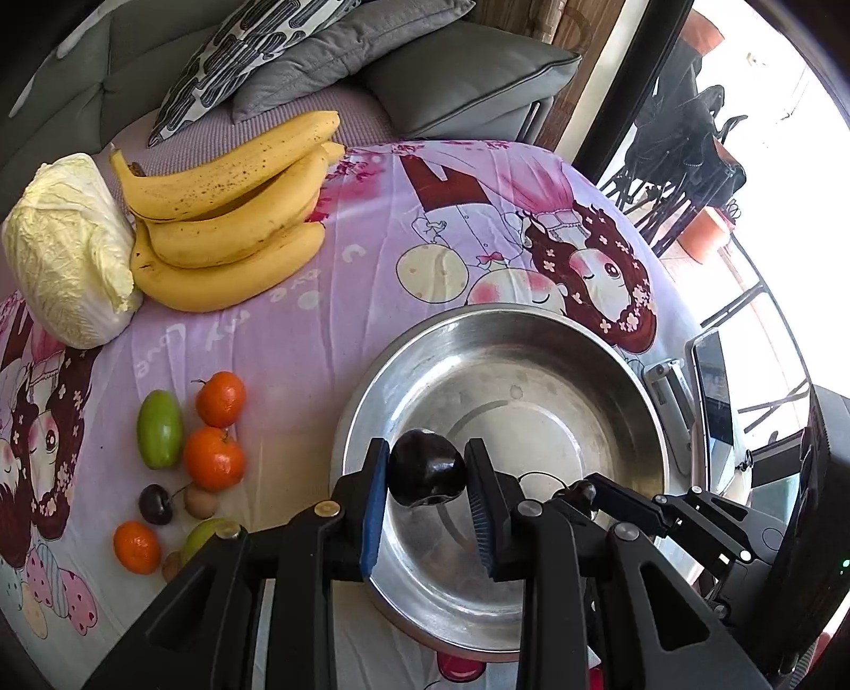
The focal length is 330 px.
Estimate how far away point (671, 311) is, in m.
0.290
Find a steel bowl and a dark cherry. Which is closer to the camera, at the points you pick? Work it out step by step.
Steel bowl: at (518, 377), depth ≈ 23.2 cm
Dark cherry: at (426, 470), depth ≈ 10.5 cm
Compare the depths: 10.5 < 23.2
Closer: dark cherry
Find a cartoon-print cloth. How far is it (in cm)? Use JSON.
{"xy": [432, 226], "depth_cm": 28.5}
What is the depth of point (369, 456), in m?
0.109
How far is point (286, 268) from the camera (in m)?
0.235
